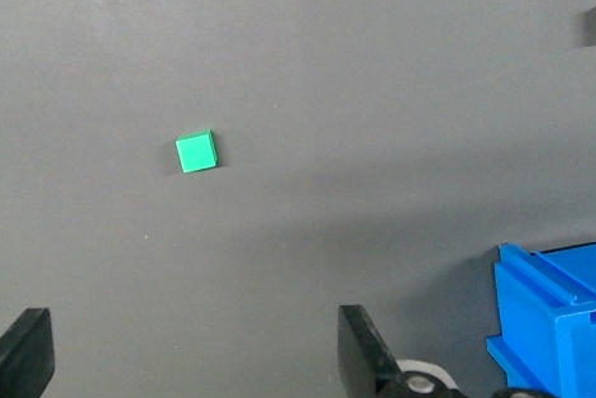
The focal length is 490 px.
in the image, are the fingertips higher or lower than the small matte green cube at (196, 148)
Lower.

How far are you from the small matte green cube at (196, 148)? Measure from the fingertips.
About 0.364 m.

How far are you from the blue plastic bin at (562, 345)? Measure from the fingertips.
About 0.431 m.

